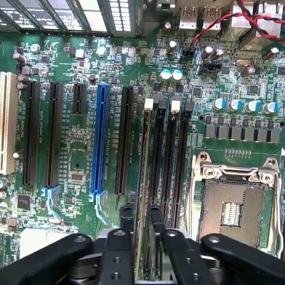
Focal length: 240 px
[request] Give me the range from the camera to the surface at (264, 82).
A. 12.5 cm
B. 7.4 cm
C. 20.9 cm
[reply] C
[request] Let me check the distance from the surface at (264, 82) to the empty processor socket near (231, 211).
A. 11.0 cm
B. 7.1 cm
C. 4.5 cm
D. 2.9 cm
[reply] A
[request] Find the distance between the empty processor socket near (231, 211) and the camera.
A. 38.3 cm
B. 21.0 cm
[reply] B
[request] the depth at the ram near (142, 162)?
A. 3.6 cm
B. 20.7 cm
C. 11.5 cm
D. 6.4 cm
[reply] B
[request] Give the 3D distance separating the surface at (47, 211) and the ram near (142, 162).
A. 4.5 cm
B. 9.7 cm
C. 6.6 cm
D. 3.1 cm
[reply] B
